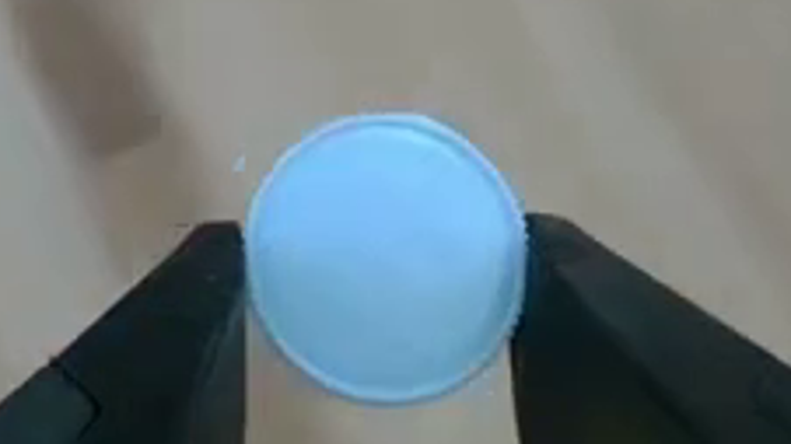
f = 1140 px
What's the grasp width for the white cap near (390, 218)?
2.4 cm
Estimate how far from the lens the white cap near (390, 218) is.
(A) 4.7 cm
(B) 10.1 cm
B
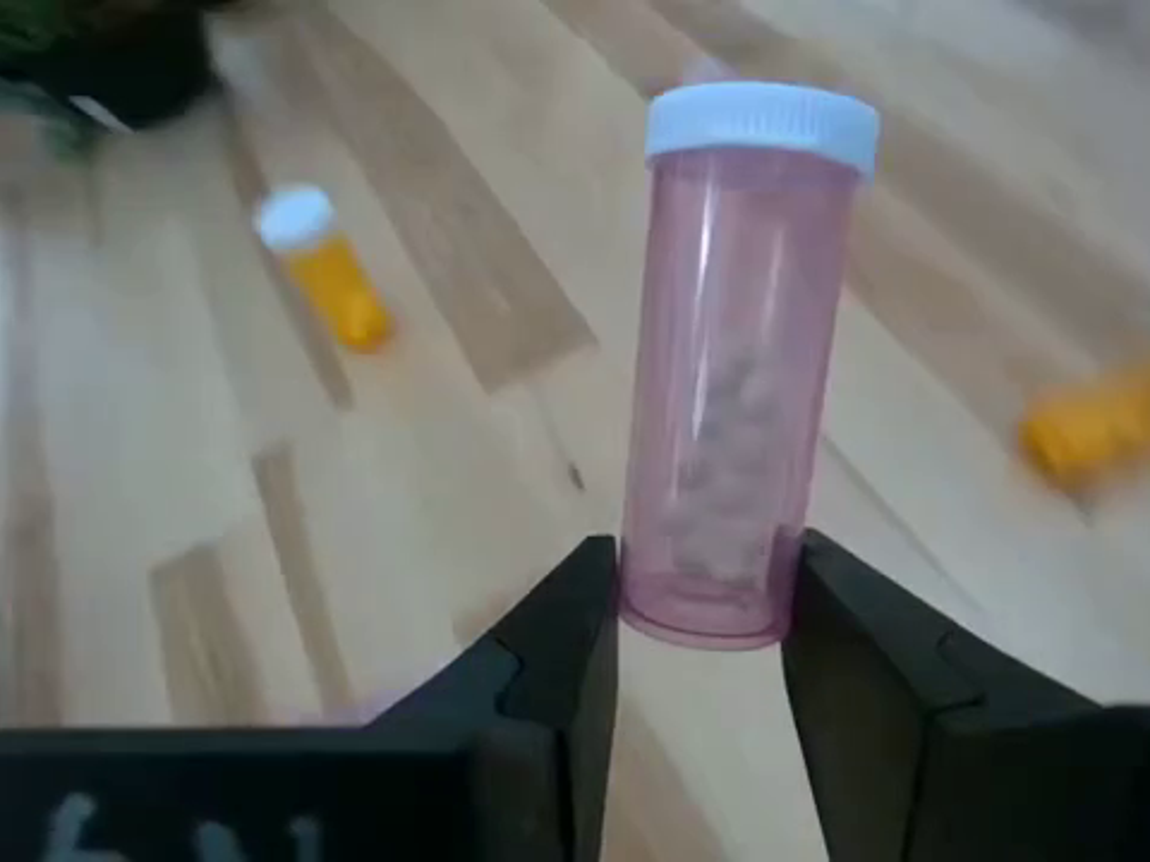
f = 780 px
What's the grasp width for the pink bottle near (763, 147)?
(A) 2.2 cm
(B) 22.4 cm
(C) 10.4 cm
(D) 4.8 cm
A
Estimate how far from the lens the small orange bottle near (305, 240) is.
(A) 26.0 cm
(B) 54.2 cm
A
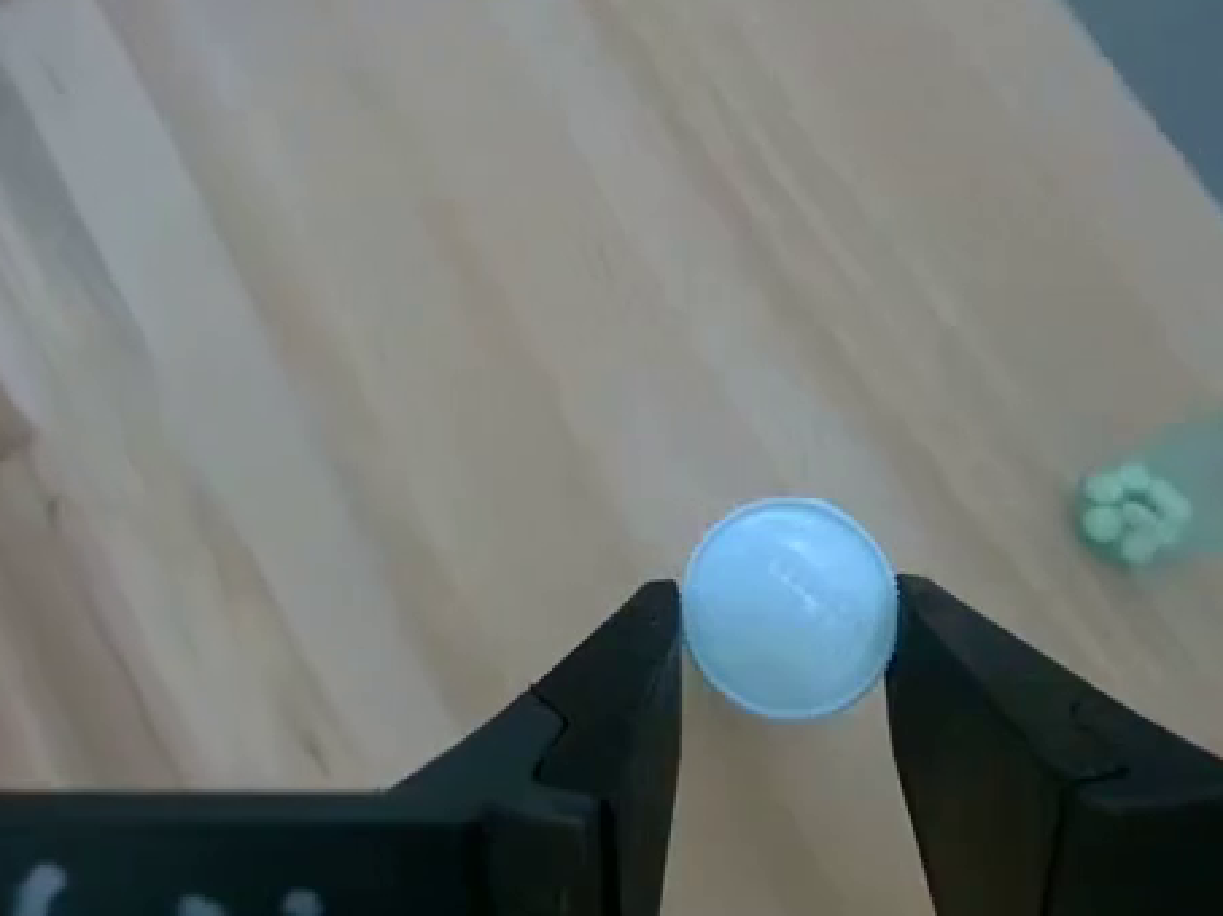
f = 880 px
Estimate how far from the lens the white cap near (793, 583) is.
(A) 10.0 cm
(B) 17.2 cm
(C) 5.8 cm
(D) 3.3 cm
A
